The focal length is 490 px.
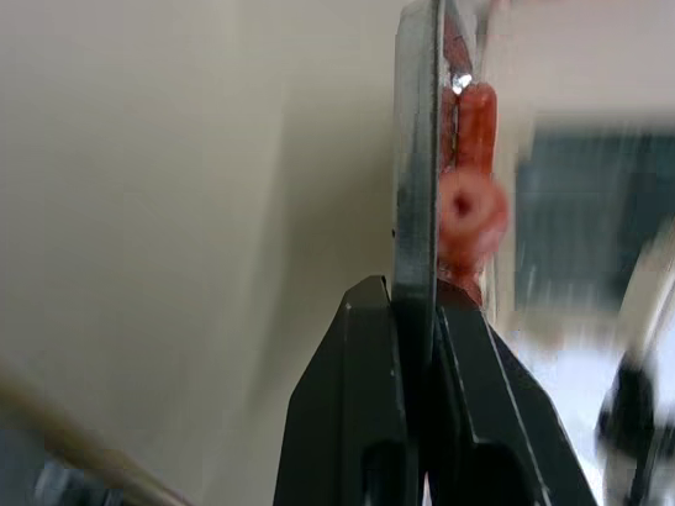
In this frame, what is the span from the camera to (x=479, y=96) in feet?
0.388

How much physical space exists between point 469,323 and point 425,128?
0.029 metres

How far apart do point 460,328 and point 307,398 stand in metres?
0.023

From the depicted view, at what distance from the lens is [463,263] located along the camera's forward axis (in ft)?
0.368

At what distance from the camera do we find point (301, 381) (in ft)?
0.218

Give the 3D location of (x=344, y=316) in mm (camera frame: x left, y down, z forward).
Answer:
(-1, 9, 71)

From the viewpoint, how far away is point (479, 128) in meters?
0.117

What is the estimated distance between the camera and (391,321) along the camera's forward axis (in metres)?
0.069

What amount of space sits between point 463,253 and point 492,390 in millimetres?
55

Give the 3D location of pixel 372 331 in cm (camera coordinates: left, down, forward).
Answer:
(-0.5, 1.1, 6.8)

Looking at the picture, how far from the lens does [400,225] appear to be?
0.240 feet

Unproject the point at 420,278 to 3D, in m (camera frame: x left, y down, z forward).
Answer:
(-0.012, 0.004, 0.071)

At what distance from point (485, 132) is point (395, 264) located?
0.059m

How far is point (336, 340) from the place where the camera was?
71mm

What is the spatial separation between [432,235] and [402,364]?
1.9 centimetres

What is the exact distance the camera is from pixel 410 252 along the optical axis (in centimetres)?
7.2

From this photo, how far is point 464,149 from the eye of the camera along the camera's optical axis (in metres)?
0.116
